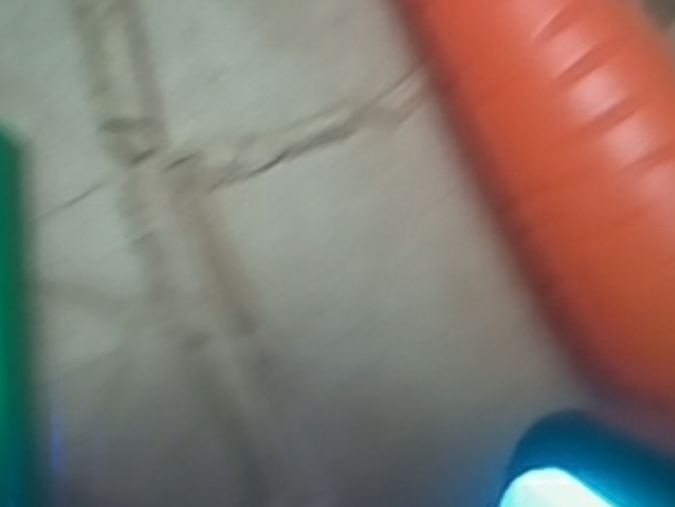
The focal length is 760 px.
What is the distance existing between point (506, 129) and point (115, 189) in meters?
0.051

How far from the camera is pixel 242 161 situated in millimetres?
103

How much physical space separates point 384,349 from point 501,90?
0.037 meters

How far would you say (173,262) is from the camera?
0.101 m

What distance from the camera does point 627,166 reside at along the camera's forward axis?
3.70 inches

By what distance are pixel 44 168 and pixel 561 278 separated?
69 millimetres

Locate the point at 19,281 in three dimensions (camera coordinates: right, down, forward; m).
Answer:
(-0.040, 0.004, 0.092)

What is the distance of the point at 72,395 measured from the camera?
0.320 ft

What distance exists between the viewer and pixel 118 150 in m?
0.100

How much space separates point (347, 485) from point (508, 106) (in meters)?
0.053

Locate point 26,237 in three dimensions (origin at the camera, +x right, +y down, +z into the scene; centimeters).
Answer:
(-4.1, -0.2, 9.7)

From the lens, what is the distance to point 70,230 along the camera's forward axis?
3.87 inches

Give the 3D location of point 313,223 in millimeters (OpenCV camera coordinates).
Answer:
(-3, -4, 106)

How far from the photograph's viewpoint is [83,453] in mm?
97

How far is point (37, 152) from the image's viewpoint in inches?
3.85

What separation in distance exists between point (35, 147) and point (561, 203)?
68 millimetres

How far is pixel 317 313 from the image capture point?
4.14 inches
